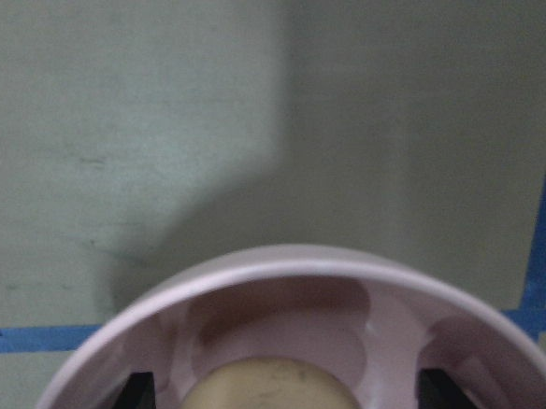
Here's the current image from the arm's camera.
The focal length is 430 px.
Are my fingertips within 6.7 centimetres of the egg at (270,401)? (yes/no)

yes

